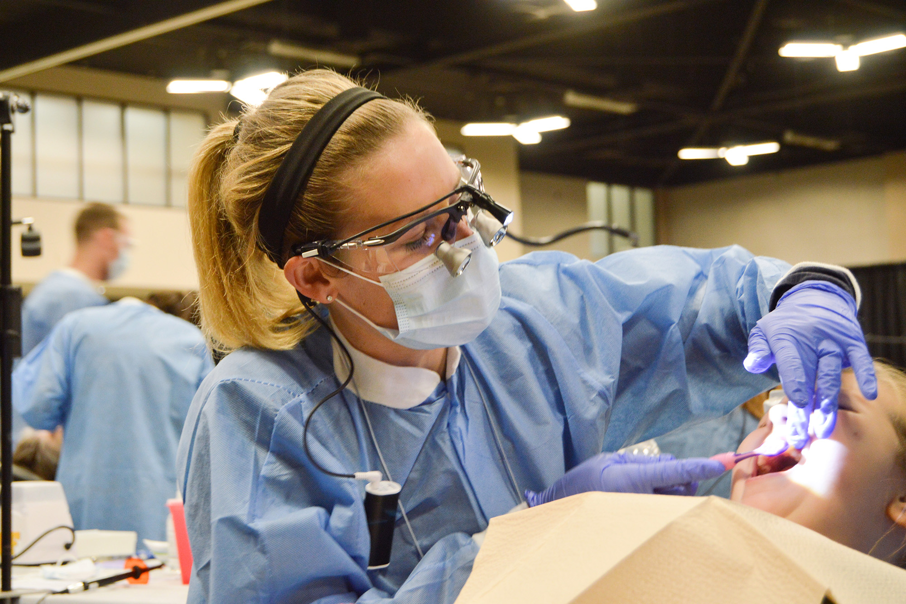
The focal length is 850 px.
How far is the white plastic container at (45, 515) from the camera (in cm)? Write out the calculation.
Edge pixels: (43, 480), (43, 564)
Physical span ≈ 20.5 cm
Span in pixels = 564 - 480 = 84 px
Depth = focal length × physical span / span in pixels = 850 × 20.5 / 84 = 207.4 cm
